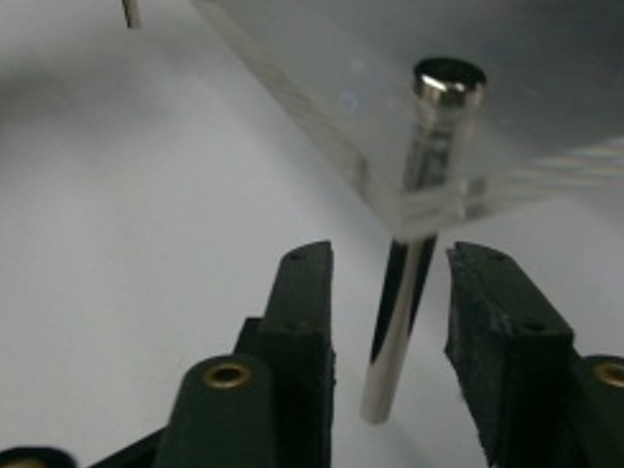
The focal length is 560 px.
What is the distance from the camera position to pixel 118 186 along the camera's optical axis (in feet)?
0.721

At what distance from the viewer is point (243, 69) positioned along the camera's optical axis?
26.2 centimetres

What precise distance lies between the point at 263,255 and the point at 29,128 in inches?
6.11

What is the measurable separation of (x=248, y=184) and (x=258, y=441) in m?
0.152

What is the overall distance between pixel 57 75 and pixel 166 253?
162 millimetres

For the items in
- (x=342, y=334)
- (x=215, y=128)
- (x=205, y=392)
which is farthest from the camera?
(x=215, y=128)

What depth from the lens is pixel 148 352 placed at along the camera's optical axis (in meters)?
0.162

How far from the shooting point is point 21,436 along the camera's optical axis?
152mm

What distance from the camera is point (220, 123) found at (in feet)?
0.773

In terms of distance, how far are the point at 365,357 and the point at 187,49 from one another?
20.5cm

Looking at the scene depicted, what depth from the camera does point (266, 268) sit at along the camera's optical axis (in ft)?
0.571

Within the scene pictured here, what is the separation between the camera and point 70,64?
0.993 feet

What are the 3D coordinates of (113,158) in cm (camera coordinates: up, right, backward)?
(3.1, -8.1, -23.4)

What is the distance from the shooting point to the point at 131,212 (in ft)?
0.681

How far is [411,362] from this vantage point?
141mm

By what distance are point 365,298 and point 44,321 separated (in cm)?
10.2

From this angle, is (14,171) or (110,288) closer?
(110,288)

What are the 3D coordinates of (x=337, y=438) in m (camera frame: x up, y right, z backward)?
(-0.049, 0.006, -0.129)

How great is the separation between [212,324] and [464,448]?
3.12 inches

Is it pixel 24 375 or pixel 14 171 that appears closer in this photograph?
pixel 24 375

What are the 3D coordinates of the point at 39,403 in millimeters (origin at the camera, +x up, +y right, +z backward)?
(-48, -76, -158)

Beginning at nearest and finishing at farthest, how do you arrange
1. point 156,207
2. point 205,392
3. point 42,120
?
point 205,392, point 156,207, point 42,120

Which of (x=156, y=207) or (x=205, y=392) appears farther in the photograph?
(x=156, y=207)
